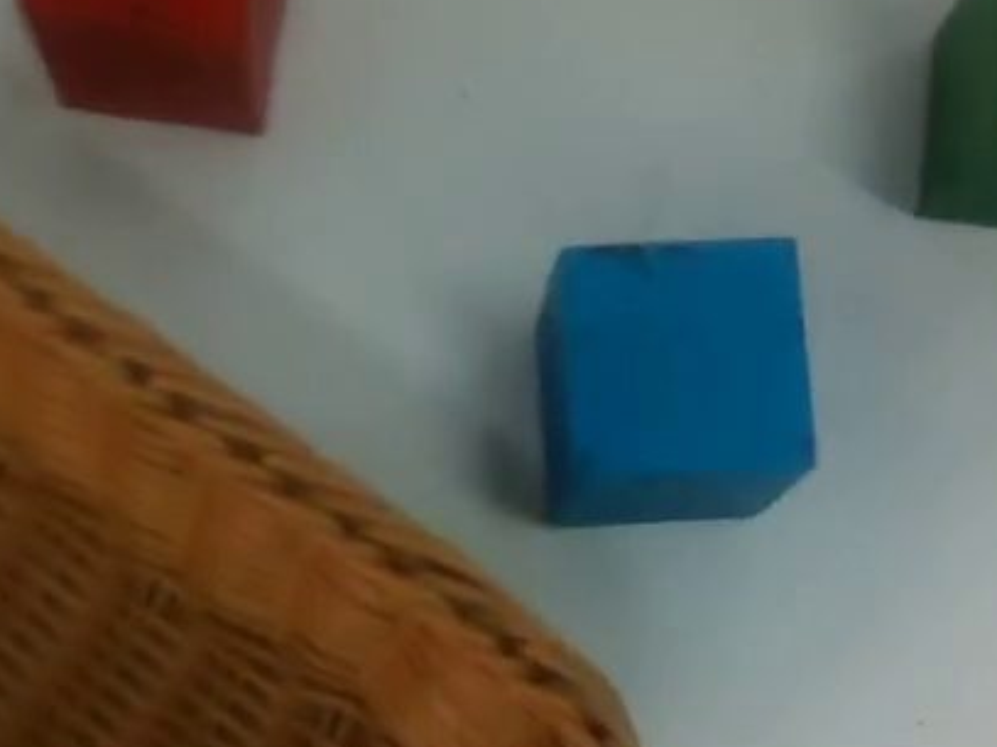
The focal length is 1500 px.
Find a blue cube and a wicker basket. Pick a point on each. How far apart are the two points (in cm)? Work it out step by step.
Blue cube: at (669, 341), depth ≈ 30.3 cm
Wicker basket: at (60, 682), depth ≈ 32.6 cm
Difference across the image ≈ 14.7 cm
Depth difference = 32.6 − 30.3 = 2.3 cm
Straight-line distance = √(difference across the image² + depth difference²) = √(14.7² + 2.3²) = 14.9 cm
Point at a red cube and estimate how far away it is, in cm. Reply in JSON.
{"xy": [145, 40], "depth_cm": 32.1}
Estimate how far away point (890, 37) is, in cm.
37.1
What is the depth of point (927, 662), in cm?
34.2
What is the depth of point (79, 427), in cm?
30.6
